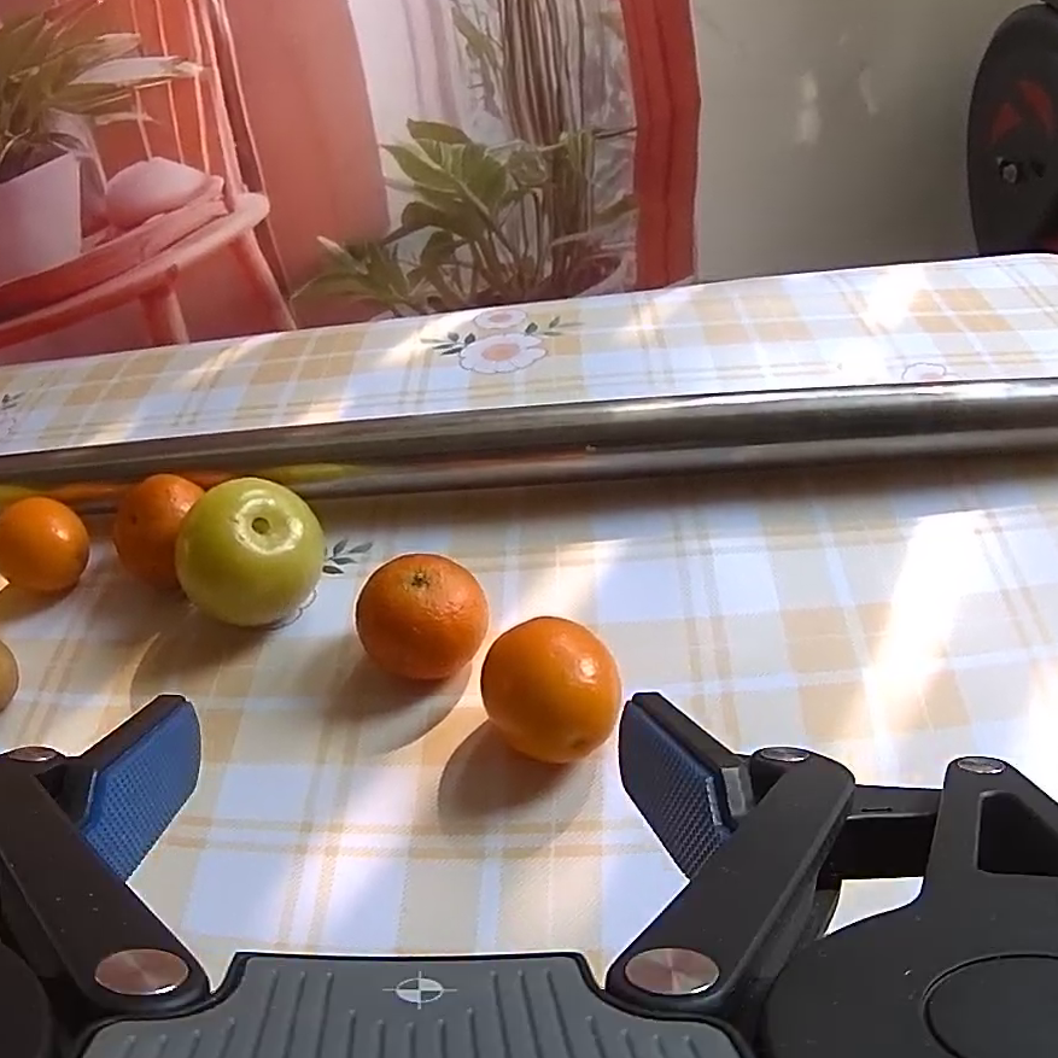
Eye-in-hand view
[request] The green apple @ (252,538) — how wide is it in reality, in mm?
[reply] 46 mm
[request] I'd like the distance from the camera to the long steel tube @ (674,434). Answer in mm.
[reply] 294 mm
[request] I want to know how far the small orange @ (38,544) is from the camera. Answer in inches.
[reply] 12.1 in
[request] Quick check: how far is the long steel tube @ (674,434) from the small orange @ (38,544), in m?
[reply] 0.227 m
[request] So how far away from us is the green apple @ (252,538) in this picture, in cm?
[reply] 27.0 cm
